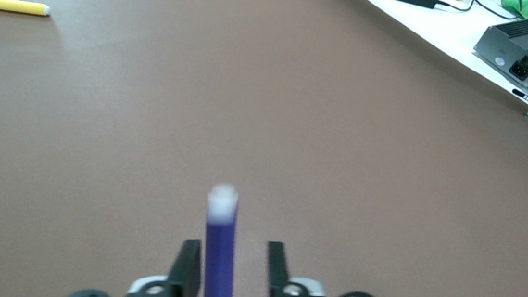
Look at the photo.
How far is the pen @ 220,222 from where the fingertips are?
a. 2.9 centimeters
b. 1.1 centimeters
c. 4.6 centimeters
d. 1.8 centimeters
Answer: c
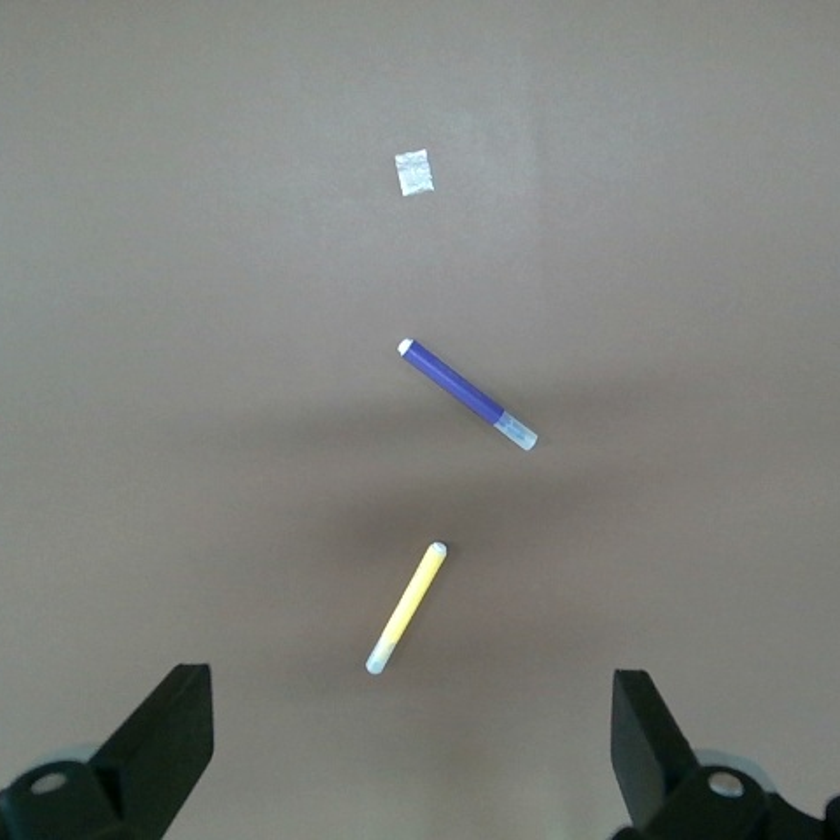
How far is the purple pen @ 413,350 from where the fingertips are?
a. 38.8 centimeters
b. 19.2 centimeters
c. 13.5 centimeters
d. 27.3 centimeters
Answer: a
